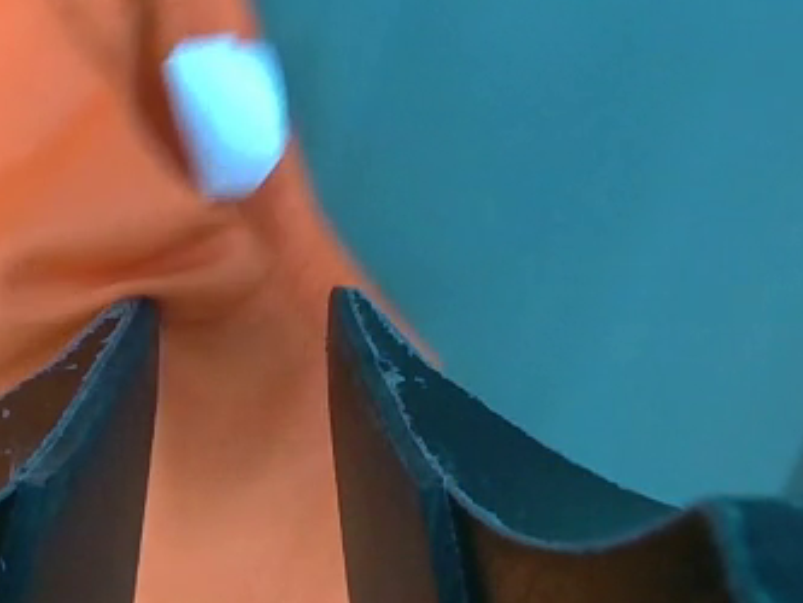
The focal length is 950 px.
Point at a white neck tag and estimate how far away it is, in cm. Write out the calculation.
Pixel: (225, 109)
Endpoints: (215, 36), (247, 196)
Size in the image = sqrt((247 - 215)^2 + (196 - 36)^2) = 163 px
Real size: about 2.8 cm
Distance from the camera = focal length * real size / size in the image = 950 * 2.8 / 163 = 16.3 cm
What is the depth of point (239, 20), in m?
0.169
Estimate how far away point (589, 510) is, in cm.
6.8
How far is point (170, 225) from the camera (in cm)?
15.5
